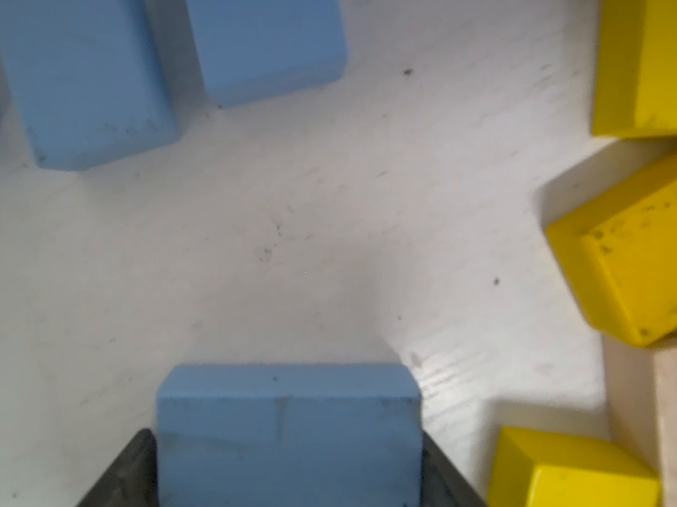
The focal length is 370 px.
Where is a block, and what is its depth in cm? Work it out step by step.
Pixel: (296, 439)
Endpoints: (158, 440), (422, 439)
Size in pixels = √((422 − 158)² + (440 − 439)²) = 264 px
Physical size ≈ 5.9 cm
Depth = focal length × physical size ÷ size in pixels = 370 × 5.9 ÷ 264 = 8.3 cm
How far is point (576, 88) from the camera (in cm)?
8.9
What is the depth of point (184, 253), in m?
0.10
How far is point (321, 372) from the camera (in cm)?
9.3
